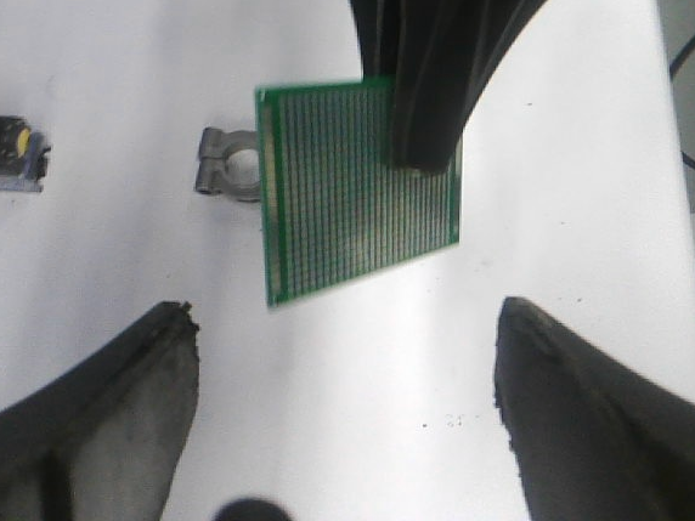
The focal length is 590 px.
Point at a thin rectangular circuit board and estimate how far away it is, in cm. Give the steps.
Location: (344, 214)
Endpoints: (354, 83), (366, 272)
Size in pixels = sqrt((366 - 354)^2 + (272 - 83)^2) = 189 px
Real size ≈ 5.6 cm
Depth = focal length * real size / size in pixels = 590 * 5.6 / 189 = 17.5 cm
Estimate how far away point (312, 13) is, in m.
0.372
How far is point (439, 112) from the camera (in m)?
0.169
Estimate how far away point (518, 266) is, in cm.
31.5
